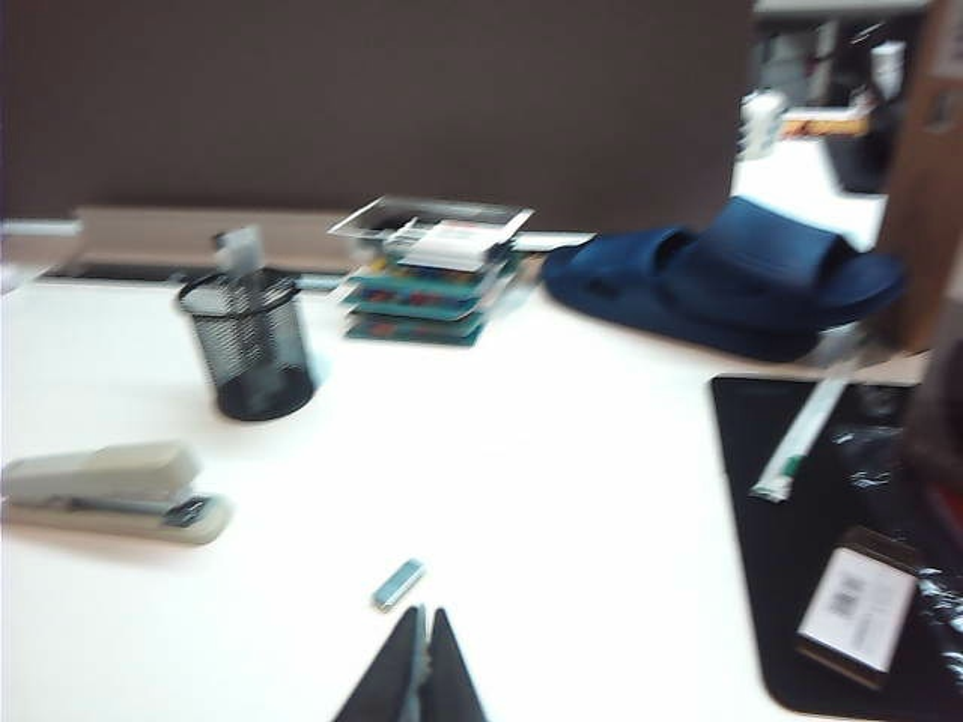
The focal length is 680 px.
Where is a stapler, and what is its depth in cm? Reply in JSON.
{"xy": [131, 489], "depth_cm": 42.5}
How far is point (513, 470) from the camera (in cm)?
47.9
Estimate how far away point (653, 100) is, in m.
0.699
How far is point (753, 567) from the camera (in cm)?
39.3
